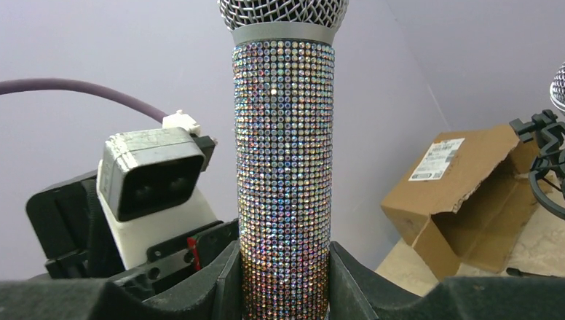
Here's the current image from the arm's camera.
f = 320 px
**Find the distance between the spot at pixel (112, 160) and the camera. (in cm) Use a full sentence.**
In camera coordinates, the spot at pixel (112, 160) has a depth of 14.6 centimeters.

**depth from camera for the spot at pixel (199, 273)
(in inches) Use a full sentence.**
The range from the camera to the spot at pixel (199, 273) is 3.3 inches.

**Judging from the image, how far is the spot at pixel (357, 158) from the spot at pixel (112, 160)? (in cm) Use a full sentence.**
In the real scene, the spot at pixel (357, 158) and the spot at pixel (112, 160) are separated by 61.8 centimeters, point to point.

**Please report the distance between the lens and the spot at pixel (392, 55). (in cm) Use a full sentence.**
The spot at pixel (392, 55) is at a depth of 74.4 centimeters.

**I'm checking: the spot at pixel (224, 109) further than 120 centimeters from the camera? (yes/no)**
no

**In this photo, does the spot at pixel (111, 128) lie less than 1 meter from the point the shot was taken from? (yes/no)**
yes

